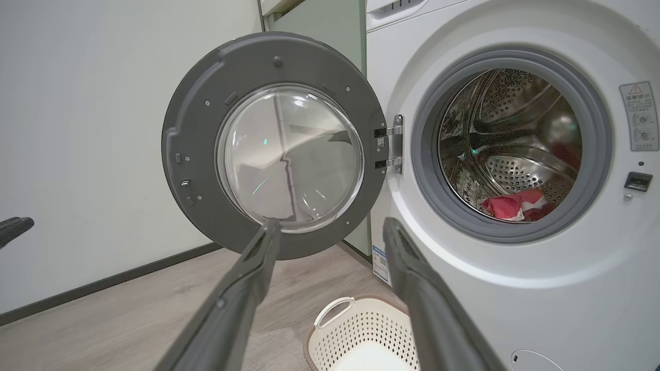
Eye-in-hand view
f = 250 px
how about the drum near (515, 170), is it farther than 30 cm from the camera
Yes.

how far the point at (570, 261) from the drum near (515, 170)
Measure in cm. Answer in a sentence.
The distance separating the point at (570, 261) and the drum near (515, 170) is roughly 34.3 cm.

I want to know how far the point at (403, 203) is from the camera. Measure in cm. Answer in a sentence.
The point at (403, 203) sits 65.0 cm from the camera.

